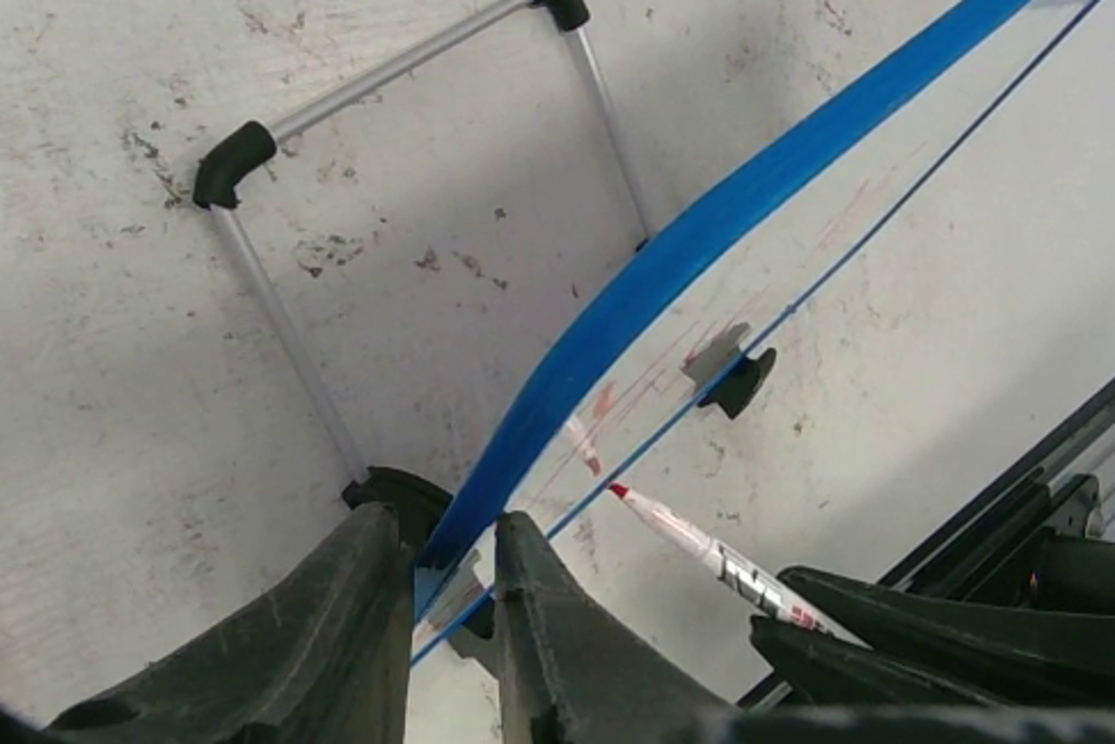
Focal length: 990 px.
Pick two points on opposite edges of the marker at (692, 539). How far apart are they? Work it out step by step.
True size ≈ 8.7 cm
Edges: (613, 483), (820, 631)
Size in the image = sqrt((820 - 613)^2 + (631 - 483)^2) = 254 px
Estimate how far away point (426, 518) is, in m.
0.270
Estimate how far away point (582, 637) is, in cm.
9.2
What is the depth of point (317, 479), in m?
0.283
